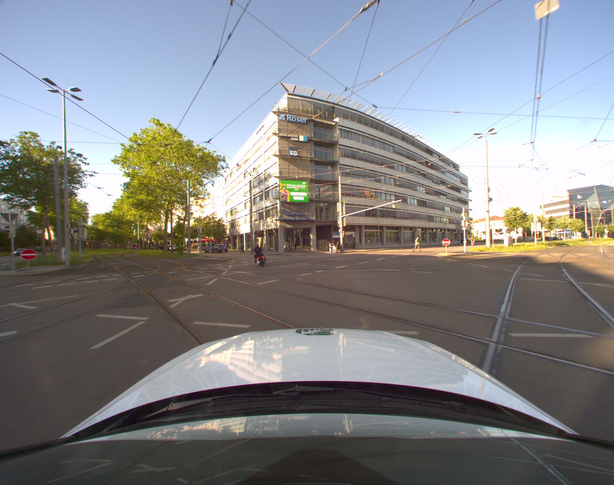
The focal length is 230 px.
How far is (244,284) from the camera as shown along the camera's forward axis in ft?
26.3

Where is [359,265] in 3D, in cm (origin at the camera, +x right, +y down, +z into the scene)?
(288, 142, 1372)

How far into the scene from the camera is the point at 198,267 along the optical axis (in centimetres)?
1489

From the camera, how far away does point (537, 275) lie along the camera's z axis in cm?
857

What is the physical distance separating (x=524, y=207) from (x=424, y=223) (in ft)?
67.7

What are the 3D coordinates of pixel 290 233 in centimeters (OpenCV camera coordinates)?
(-399, -138, 4357)

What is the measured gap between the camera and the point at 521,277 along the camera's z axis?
323 inches

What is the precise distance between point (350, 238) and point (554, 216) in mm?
42360

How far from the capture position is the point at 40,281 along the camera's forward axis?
33.9 ft

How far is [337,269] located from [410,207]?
42893 mm

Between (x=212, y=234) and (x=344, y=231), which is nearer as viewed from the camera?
(x=344, y=231)

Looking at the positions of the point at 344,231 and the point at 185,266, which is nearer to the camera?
the point at 185,266

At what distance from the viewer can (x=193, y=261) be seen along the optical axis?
19922mm

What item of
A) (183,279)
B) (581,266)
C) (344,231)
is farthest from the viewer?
(344,231)

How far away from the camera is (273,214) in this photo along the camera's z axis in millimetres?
34394

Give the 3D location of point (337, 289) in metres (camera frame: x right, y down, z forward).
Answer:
(0.80, 1.45, 6.92)

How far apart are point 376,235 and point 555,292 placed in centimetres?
3907

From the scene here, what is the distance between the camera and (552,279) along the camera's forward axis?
776 cm

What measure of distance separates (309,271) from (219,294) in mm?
5529

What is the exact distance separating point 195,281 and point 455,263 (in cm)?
1382

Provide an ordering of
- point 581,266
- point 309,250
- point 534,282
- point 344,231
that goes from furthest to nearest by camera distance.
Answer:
point 309,250 → point 344,231 → point 581,266 → point 534,282

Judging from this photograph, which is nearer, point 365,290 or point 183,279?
point 365,290

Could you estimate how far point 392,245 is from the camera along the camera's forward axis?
45.9 meters
